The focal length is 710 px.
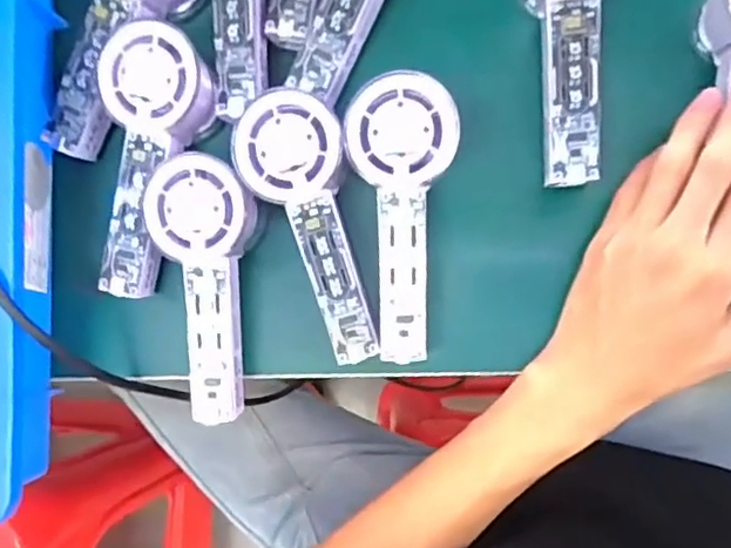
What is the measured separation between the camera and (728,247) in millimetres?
353

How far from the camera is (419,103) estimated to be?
378 mm

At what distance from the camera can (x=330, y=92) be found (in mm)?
415

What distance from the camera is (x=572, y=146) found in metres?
0.395

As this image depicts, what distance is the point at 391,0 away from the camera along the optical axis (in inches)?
17.86

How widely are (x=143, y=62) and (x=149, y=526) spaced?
3.484 feet

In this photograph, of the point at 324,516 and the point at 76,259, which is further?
the point at 324,516

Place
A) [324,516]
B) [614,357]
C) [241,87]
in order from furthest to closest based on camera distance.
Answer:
[324,516]
[241,87]
[614,357]

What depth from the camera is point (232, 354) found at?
0.410 metres

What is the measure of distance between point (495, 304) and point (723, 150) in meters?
0.143

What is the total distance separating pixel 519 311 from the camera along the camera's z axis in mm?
434

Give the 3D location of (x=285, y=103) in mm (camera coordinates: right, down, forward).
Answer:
(-43, -87, 387)

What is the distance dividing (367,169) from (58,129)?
191 mm

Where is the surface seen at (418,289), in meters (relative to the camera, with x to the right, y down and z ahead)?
(0.028, 0.010, 0.392)

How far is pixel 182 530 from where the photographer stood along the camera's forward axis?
1014 millimetres

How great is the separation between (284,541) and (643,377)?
1.165 ft

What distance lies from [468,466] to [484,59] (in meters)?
0.241

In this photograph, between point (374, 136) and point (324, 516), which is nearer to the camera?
point (374, 136)

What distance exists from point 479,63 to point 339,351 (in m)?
0.193

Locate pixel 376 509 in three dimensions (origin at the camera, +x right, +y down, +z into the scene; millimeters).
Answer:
(6, 140, 407)

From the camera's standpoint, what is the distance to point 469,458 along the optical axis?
0.391 meters

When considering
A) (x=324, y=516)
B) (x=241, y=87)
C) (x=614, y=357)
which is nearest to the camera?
(x=614, y=357)

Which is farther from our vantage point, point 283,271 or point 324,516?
point 324,516
